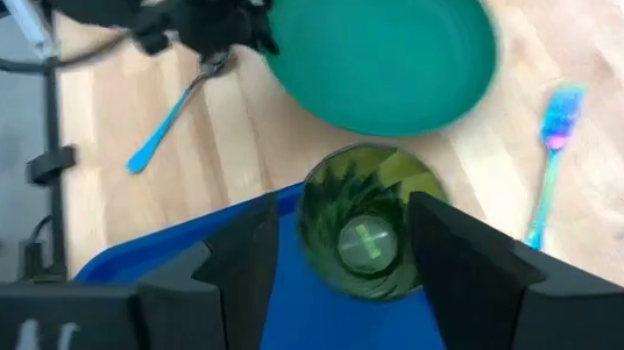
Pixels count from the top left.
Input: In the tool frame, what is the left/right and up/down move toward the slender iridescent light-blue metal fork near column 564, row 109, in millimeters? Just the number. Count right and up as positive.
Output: 244, -43
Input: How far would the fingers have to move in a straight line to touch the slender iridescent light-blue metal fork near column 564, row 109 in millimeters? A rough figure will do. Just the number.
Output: 360
